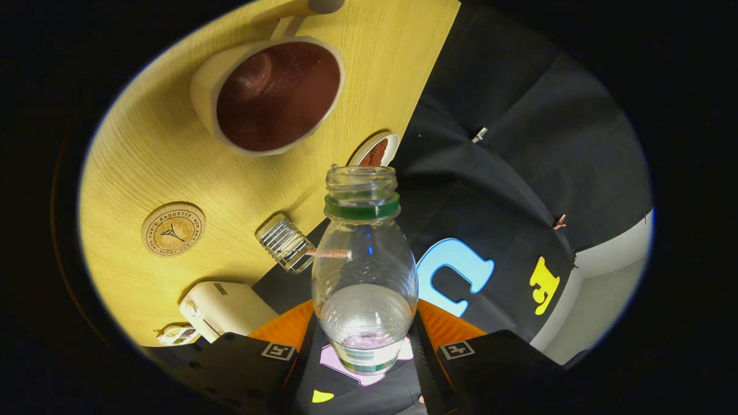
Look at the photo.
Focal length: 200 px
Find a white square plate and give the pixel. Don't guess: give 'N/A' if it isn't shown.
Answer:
N/A
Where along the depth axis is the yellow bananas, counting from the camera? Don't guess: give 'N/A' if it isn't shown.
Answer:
N/A
